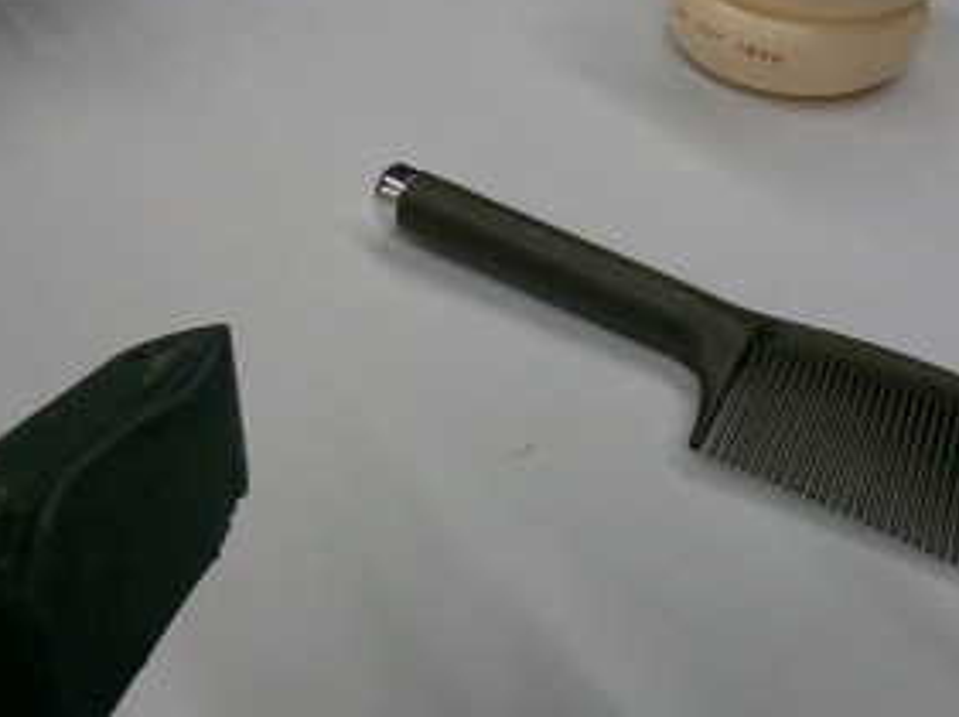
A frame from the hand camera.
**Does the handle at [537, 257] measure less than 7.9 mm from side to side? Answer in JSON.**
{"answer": false}

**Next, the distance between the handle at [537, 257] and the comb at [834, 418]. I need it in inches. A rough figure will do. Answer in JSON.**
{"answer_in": 3}

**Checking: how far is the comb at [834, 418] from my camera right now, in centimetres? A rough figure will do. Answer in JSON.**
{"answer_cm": 17}

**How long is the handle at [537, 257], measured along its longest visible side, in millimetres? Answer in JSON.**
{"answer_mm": 111}

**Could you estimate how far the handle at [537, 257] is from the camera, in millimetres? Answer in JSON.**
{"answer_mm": 202}

